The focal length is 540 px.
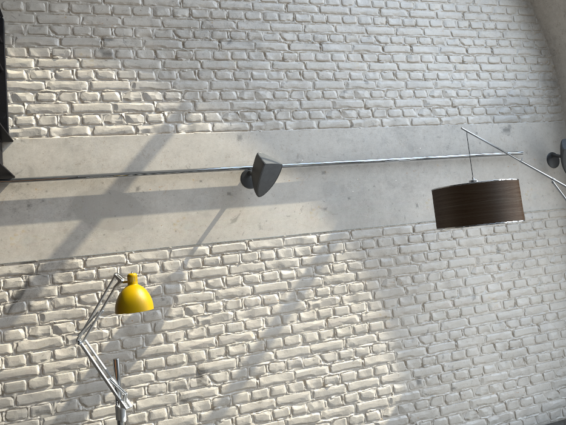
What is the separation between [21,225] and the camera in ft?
11.0

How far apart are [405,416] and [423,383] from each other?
0.92 ft

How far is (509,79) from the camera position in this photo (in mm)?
4687

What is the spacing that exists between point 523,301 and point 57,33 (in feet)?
13.5

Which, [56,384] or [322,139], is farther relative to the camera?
[322,139]

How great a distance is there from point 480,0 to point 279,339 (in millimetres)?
3402

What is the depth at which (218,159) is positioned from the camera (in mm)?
3792

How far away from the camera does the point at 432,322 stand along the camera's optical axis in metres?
4.23

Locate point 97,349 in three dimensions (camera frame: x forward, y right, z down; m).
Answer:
(3.45, -1.17, 0.86)

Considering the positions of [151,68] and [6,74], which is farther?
[151,68]

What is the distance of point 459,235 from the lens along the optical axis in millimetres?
4371

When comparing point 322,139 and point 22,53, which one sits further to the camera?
point 322,139

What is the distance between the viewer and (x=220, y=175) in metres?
3.79

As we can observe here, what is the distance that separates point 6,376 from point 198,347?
115 centimetres

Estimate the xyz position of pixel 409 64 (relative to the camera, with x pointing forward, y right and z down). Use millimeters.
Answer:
(4364, 1050, -1221)

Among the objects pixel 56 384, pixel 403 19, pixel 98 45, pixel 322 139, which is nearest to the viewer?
pixel 56 384

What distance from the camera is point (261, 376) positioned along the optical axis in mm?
3771

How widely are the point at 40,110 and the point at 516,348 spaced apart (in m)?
4.03

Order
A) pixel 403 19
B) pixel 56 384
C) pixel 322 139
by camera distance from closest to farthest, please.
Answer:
pixel 56 384
pixel 322 139
pixel 403 19

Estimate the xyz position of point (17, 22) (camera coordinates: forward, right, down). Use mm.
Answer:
(3447, -1738, -1242)

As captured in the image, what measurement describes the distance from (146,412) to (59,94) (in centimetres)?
214

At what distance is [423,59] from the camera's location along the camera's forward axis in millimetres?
4409

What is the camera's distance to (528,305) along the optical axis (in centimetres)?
454
